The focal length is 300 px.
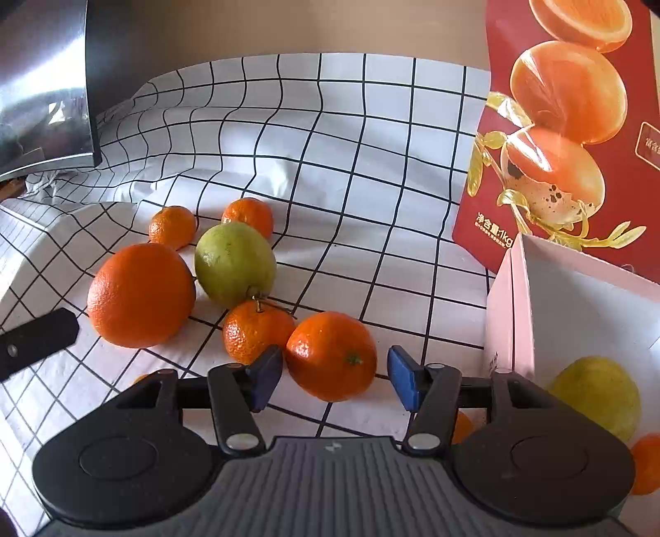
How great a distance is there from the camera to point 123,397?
65 mm

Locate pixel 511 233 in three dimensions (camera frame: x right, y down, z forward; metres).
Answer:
(0.141, -0.035, 0.214)

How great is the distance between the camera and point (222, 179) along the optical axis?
11.21 inches

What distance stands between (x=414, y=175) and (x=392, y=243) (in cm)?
6.8

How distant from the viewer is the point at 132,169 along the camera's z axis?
1.130 feet

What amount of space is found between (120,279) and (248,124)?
20.0cm

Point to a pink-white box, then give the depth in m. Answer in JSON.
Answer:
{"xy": [578, 289], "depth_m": 0.172}

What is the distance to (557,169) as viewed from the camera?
161mm

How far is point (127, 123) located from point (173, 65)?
0.325 feet

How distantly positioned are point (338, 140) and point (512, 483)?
290 millimetres

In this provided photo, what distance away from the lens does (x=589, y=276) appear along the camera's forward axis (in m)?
0.16

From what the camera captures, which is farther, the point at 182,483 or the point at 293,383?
the point at 293,383

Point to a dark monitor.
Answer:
[41, 95]

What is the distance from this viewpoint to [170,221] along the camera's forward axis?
0.25 m

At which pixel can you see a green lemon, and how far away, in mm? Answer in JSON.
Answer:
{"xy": [235, 264], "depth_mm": 184}

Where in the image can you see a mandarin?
[648,463]

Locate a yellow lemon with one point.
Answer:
(598,396)

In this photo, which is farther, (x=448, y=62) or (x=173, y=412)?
(x=448, y=62)

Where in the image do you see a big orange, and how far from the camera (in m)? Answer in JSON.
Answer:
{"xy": [140, 295], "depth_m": 0.159}

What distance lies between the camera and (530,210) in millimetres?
192

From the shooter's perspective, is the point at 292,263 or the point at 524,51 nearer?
the point at 524,51

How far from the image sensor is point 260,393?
0.10m

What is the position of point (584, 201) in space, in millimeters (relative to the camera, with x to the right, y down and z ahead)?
(172, -52, 154)
